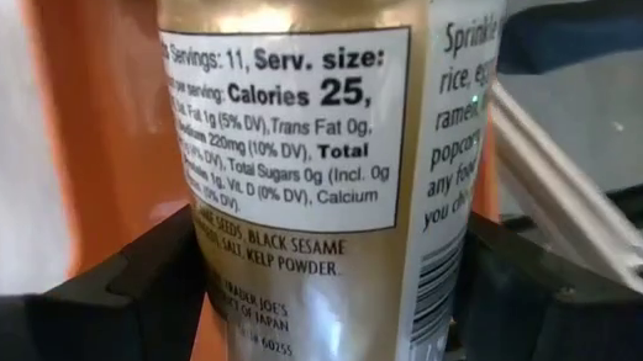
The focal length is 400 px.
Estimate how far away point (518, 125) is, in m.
0.16
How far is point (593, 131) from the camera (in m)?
1.12
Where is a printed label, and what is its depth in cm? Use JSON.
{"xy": [254, 260], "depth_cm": 7.2}
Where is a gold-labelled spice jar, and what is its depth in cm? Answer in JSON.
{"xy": [305, 112], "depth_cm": 6.0}
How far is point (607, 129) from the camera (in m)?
1.14
